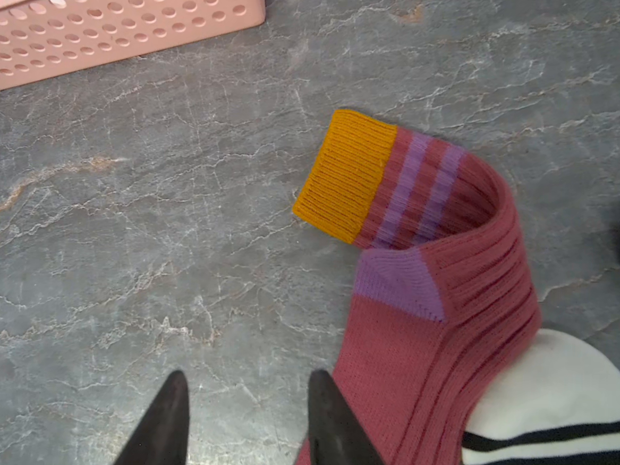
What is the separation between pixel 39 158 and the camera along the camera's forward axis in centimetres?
24.5

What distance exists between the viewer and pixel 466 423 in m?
0.202

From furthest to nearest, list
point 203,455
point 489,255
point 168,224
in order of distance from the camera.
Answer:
point 168,224, point 203,455, point 489,255

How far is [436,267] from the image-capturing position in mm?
189

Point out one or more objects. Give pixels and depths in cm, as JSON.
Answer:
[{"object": "maroon sock", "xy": [444, 321], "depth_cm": 20.3}]

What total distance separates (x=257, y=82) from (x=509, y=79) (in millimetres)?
155

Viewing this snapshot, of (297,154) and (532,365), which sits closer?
(532,365)

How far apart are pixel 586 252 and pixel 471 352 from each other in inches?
3.13

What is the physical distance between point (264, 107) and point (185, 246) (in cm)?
10.4

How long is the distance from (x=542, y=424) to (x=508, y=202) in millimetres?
99

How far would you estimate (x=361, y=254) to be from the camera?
0.701 ft

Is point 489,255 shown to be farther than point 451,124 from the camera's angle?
No

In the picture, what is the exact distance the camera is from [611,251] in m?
0.216

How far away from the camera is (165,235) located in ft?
0.756

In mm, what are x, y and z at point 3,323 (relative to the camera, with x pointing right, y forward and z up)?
(-220, 228, -62)

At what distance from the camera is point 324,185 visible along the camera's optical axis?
0.223 metres

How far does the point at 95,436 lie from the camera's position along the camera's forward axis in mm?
215

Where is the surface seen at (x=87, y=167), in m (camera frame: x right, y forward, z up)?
(-0.168, 0.241, 0.045)
